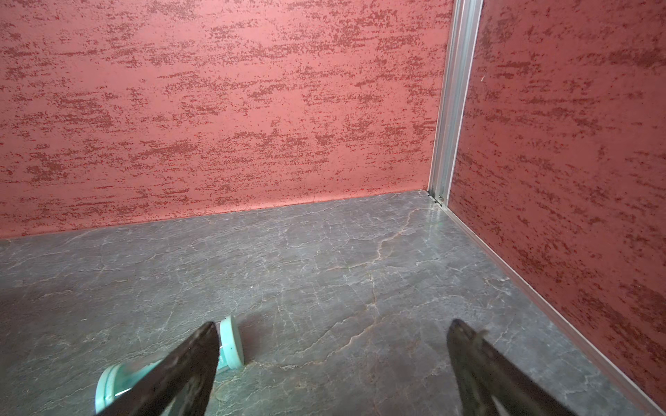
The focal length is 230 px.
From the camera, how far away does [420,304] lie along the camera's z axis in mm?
264

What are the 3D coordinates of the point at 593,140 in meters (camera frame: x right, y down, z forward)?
(0.269, -0.061, 0.236)

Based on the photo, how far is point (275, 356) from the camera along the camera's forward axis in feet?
0.753

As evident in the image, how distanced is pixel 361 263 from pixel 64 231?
0.601 metres

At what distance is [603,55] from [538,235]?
19.1cm

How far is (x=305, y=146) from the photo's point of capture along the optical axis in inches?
18.13

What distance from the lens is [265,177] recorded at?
48.2 cm

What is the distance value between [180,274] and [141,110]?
0.281m

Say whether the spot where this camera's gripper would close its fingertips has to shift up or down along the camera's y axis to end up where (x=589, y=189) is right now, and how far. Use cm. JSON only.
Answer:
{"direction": "up", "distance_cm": 6.6}

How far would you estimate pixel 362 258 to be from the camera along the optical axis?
33.5 centimetres

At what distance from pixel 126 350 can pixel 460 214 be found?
0.532 metres

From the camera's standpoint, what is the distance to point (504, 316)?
0.245m

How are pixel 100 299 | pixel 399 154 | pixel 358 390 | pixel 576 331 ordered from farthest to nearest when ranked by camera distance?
pixel 399 154 → pixel 100 299 → pixel 576 331 → pixel 358 390

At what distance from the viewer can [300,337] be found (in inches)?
9.60

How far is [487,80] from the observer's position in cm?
35.9

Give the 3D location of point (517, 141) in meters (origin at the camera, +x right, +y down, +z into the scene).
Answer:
(0.260, -0.081, 0.321)

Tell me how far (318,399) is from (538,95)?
1.298ft

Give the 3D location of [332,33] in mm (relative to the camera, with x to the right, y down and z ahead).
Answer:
(5, -263, 384)

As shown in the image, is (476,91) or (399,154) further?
(399,154)

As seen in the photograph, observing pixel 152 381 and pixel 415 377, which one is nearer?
pixel 152 381

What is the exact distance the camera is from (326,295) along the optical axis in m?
0.285

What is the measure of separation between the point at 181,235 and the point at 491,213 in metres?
0.537

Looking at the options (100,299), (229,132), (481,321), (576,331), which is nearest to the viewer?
(481,321)

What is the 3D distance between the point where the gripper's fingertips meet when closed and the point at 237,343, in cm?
16.8

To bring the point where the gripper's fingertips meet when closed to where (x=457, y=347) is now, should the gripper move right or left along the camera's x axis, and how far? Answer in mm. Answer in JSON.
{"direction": "right", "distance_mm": 48}

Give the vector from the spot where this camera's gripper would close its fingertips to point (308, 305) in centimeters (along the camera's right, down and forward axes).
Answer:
(-2.5, 6.0, 18.1)

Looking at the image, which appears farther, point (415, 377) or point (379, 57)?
point (379, 57)
